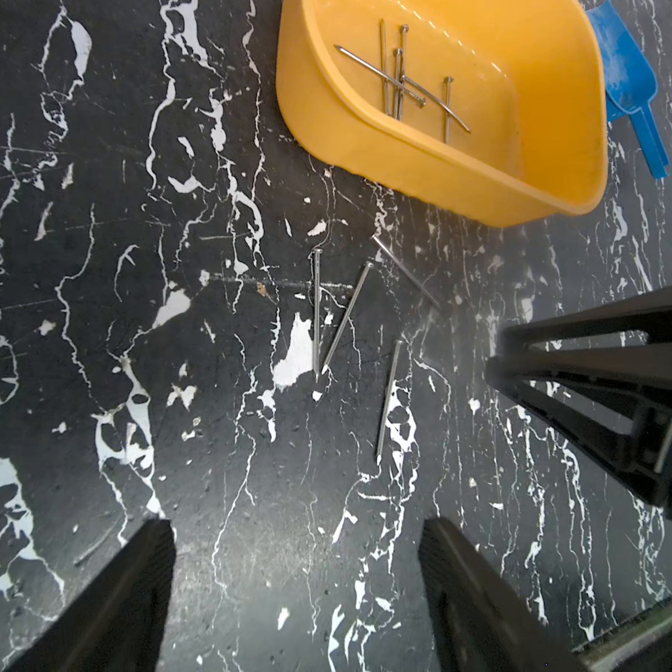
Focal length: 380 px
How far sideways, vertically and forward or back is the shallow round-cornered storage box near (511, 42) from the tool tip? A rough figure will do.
169 mm right / 138 mm up / 301 mm forward
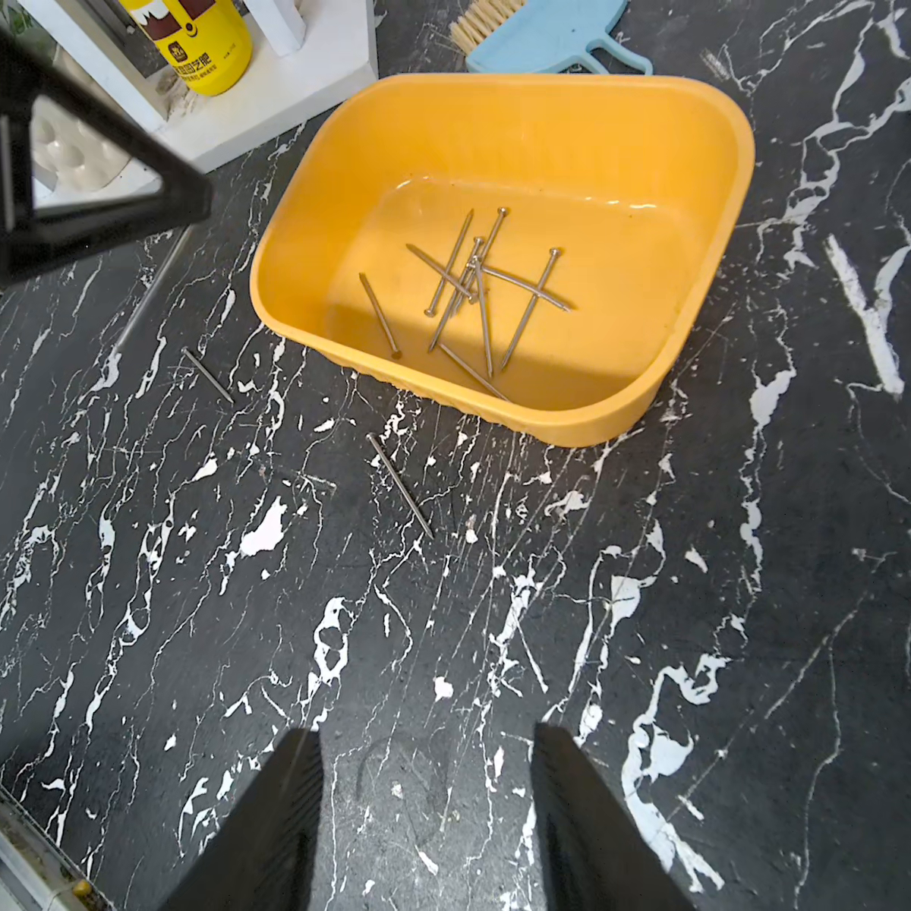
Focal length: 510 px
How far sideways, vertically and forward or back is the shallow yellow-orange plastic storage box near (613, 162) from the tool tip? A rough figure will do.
99 mm right / 99 mm up / 254 mm forward
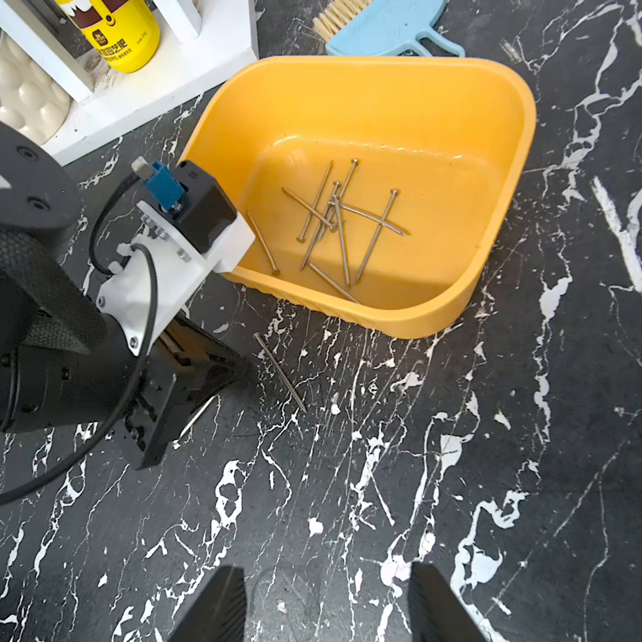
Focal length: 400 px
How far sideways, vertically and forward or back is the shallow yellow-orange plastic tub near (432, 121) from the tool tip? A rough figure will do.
74 mm right / 102 mm up / 264 mm forward
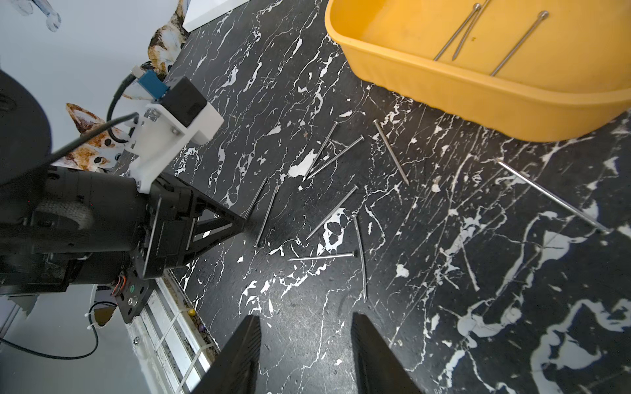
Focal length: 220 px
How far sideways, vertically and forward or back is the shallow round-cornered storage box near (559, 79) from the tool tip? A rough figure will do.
195 mm right / 89 mm up / 131 mm forward
